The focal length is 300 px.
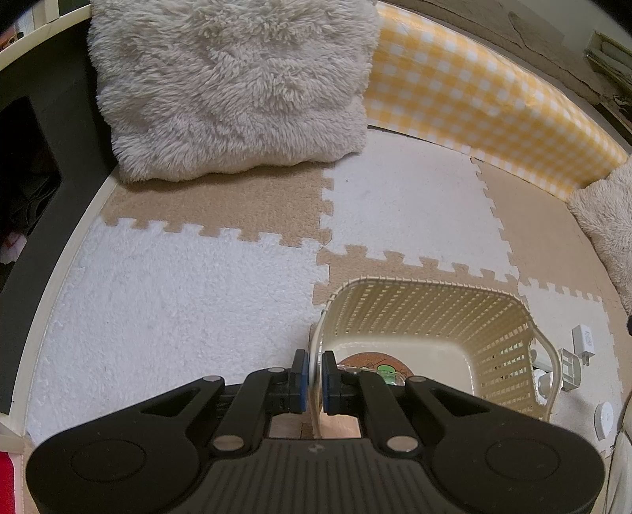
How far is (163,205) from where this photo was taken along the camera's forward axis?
32.4 centimetres

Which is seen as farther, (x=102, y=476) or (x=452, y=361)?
(x=452, y=361)

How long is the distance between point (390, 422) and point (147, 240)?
32.6 centimetres

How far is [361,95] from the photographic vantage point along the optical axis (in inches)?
14.03

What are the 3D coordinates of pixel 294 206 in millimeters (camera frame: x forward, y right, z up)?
(352, -26, 101)

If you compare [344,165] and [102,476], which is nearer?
[102,476]

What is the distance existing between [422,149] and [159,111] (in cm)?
43.0

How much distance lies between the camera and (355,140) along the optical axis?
0.389m

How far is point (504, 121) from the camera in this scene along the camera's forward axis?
0.390 m

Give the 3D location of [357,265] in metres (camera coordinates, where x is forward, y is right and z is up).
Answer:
(0.325, 0.047, 0.026)

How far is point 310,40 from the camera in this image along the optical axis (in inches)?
9.33

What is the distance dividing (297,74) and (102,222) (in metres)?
0.297

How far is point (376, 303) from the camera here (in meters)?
0.232

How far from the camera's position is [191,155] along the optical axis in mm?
298

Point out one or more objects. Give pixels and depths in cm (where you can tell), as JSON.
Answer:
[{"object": "small open tray", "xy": [570, 367]}, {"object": "plug adapter", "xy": [584, 340]}, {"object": "yellow checked cushion", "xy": [474, 99], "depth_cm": 36.9}, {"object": "round brown coaster", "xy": [375, 361], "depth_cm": 26.2}, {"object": "big shaggy pillow", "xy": [229, 87], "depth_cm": 24.5}, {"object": "floor mat", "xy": [177, 316], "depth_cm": 26.4}]

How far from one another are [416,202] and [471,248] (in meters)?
0.101

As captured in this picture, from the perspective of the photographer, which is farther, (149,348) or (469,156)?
(469,156)

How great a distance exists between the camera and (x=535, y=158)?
45.2 centimetres
